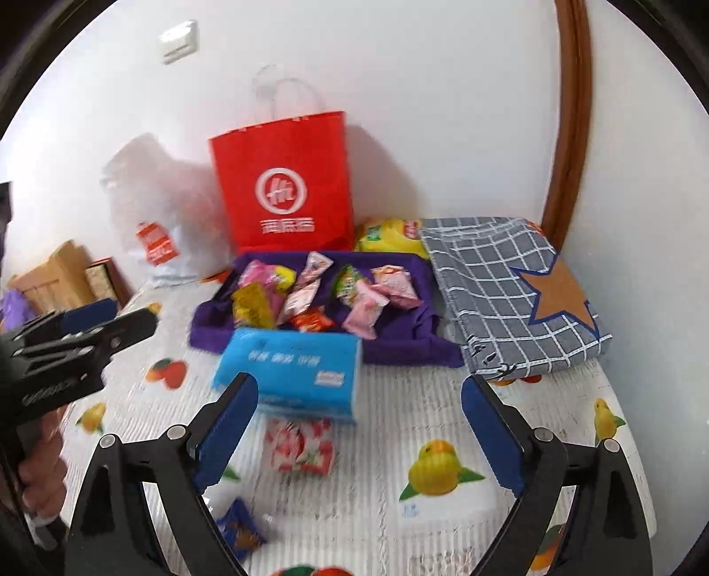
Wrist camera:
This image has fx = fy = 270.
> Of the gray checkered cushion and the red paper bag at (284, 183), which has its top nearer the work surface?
gray checkered cushion
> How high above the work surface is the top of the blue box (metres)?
0.061
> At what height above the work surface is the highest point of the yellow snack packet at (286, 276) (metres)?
0.062
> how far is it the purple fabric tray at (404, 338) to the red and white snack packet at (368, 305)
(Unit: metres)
0.067
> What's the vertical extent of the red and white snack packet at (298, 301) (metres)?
0.049
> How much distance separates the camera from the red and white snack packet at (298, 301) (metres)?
0.371
